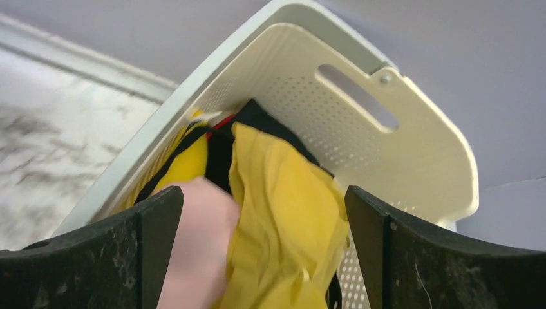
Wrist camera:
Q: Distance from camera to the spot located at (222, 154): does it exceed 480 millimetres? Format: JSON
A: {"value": false}
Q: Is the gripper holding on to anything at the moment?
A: It doesn't appear to be gripping anything, though yellow fabric lies between its fingers.
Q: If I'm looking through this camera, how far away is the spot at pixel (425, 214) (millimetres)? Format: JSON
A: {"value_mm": 297}
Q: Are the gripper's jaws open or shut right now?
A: They're open.
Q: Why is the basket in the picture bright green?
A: The basket isn't green; it's a cream or off-white colour.
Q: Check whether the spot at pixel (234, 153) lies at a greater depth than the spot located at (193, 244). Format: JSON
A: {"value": true}
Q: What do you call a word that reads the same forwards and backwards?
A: A palindrome.
